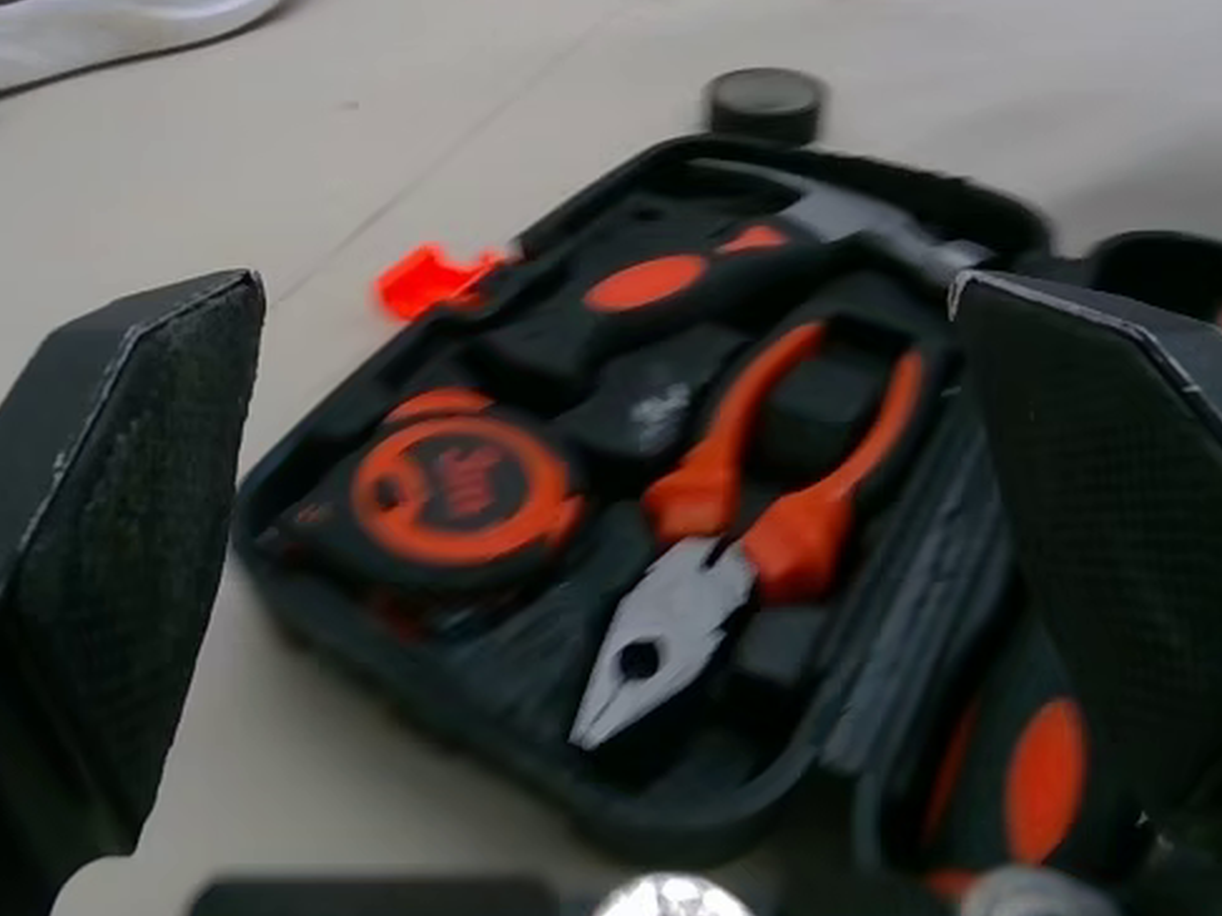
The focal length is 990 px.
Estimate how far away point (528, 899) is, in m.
0.052
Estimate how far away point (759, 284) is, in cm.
29.5
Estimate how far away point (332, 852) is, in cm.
18.8
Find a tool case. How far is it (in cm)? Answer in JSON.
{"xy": [914, 683], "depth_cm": 18.2}
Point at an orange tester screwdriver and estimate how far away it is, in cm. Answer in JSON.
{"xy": [668, 631], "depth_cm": 20.0}
